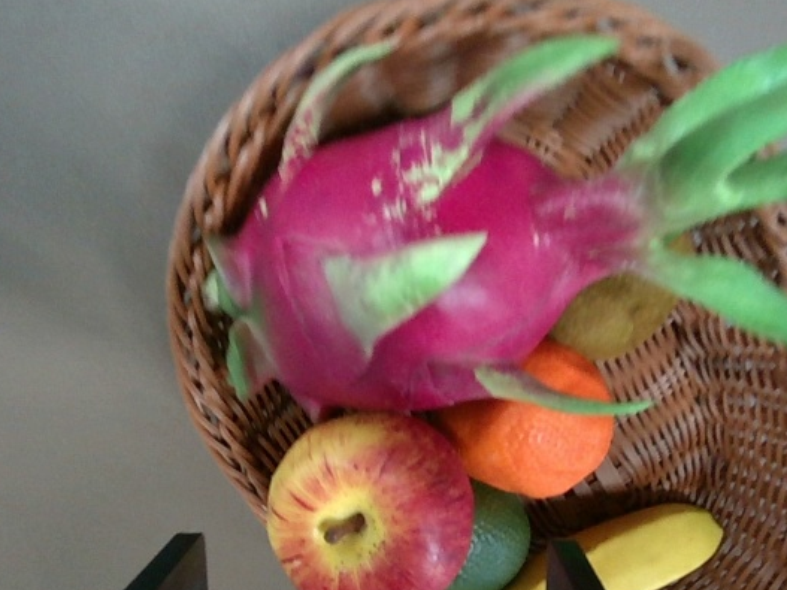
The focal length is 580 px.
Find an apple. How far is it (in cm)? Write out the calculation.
Position in the image: (372, 514)
Edges: (268, 518), (474, 518)
Apparent span = 474 − 268 = 206 px
Physical span ≈ 6.8 cm
Depth = focal length × physical span ÷ apparent span = 580 × 6.8 ÷ 206 = 19.1 cm
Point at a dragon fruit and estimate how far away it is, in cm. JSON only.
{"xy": [424, 280], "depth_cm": 14.3}
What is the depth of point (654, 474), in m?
0.311
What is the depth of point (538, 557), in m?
0.283
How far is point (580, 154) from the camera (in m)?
0.242
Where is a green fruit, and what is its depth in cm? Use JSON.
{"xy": [492, 548], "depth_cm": 25.3}
